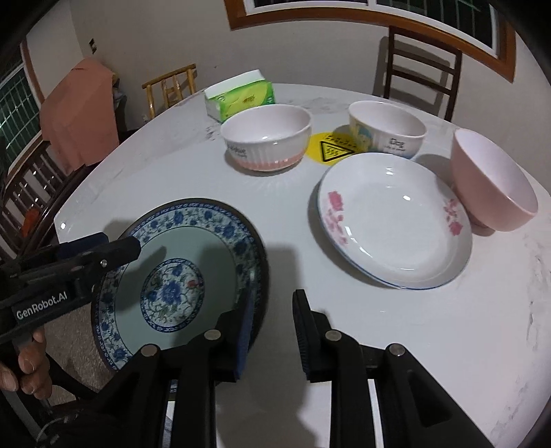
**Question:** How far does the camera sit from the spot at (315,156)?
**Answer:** 27.5 centimetres

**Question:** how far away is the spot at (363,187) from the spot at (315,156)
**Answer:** 8.9 centimetres

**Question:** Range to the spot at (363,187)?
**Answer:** 22.1 centimetres

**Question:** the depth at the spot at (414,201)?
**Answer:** 20.2 centimetres

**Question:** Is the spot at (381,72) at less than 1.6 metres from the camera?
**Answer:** yes

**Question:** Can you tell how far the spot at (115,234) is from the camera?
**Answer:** 25.0 centimetres

